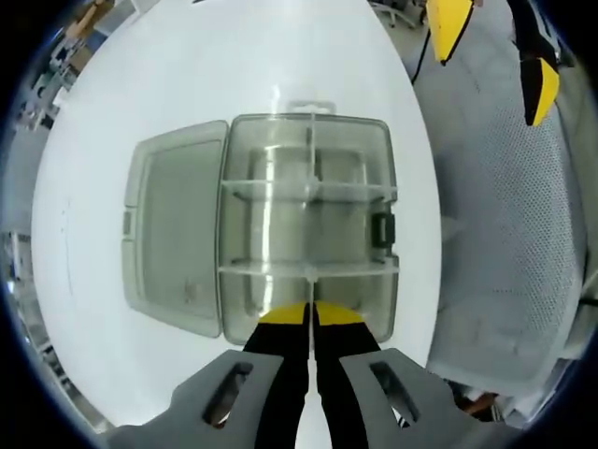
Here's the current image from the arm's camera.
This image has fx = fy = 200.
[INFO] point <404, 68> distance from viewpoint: 7.8 inches
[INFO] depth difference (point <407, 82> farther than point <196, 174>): 1.8 inches
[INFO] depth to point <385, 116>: 7.2 inches
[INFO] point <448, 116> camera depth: 6.7 inches
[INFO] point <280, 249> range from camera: 6.4 inches
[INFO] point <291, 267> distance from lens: 6.3 inches
